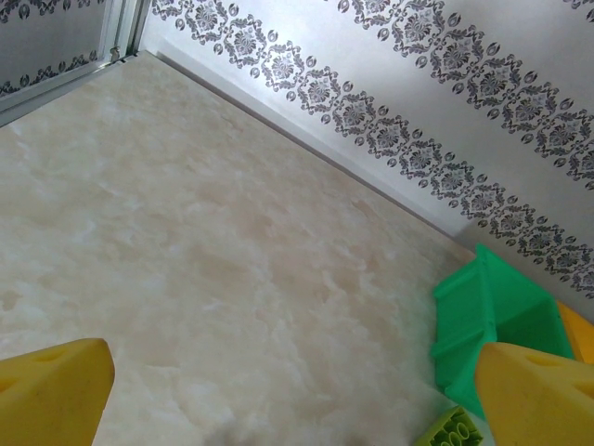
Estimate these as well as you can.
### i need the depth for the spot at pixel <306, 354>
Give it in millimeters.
316 millimeters

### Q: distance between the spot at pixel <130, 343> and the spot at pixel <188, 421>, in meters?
0.066 meters

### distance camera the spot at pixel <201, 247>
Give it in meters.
0.334 meters

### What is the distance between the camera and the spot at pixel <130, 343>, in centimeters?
25.2 centimeters

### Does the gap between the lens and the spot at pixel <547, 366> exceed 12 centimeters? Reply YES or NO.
NO

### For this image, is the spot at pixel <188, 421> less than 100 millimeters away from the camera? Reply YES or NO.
NO

